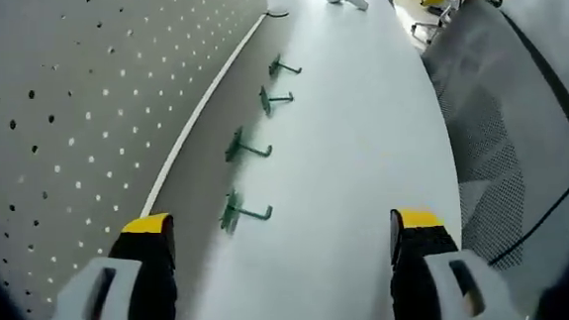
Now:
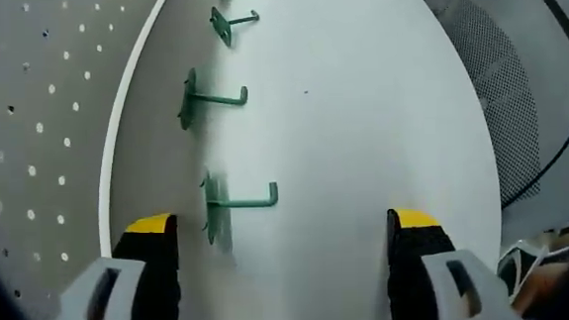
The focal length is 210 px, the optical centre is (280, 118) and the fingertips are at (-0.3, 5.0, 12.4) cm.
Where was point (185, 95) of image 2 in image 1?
[233, 141]
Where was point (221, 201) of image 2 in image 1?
[236, 207]
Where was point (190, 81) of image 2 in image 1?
[238, 134]
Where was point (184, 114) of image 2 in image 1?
[229, 152]
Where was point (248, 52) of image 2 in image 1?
[280, 123]
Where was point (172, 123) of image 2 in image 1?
[219, 158]
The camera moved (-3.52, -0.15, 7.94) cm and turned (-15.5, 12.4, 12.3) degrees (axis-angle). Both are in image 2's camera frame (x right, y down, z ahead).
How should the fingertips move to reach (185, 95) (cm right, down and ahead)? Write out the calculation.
Same point in image 1: (233, 141)
Lens distortion: small
Without the rotation = (233, 141) rotated by (15.5, -12.4, -12.3) degrees = (182, 99)
Disparity in y = 99 - 95 = 4 px, too small to triangulate
Depth by eye: about 13.4 cm
Right of the camera: about -6.6 cm
Down from the camera: about -1.6 cm
From the fingertips = (right, down, depth) - fingertips = (-6.6, -1.6, 13.4) - (-0.3, 5.0, 12.4) = (-6.3, -6.6, 1.0) cm
Would closing now pinch that exact spot? no
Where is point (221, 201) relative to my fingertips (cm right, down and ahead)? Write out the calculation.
Same point in image 1: (236, 207)
Lens distortion: too large to triangulate
Depth by eye: about 11.9 cm
Right of the camera: about -3.6 cm
Down from the camera: about 5.1 cm
From the fingertips = (right, down, depth) - fingertips = (-3.6, 5.1, 11.9) - (-0.3, 5.0, 12.4) = (-3.3, 0.1, -0.5) cm
Would closing now pinch that exact spot? maybe
